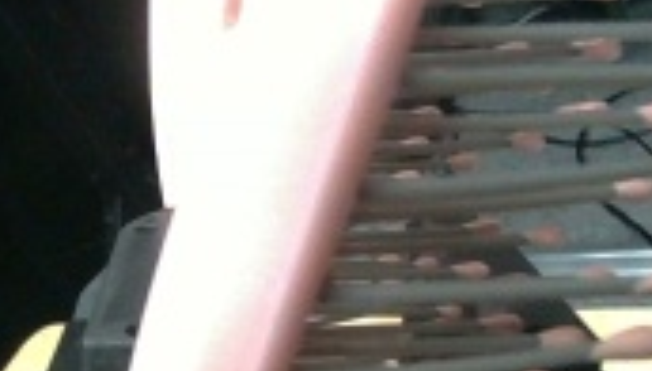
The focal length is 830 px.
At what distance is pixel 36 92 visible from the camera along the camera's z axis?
140.0 centimetres

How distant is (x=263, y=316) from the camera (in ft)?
0.18

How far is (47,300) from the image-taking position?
4.752 ft

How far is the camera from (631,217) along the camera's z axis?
136.3 cm

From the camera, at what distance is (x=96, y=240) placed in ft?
5.12

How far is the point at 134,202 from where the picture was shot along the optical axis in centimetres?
152.6

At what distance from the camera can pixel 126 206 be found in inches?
59.83

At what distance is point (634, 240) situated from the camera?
1330 millimetres

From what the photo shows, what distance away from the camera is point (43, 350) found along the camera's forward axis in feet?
2.03
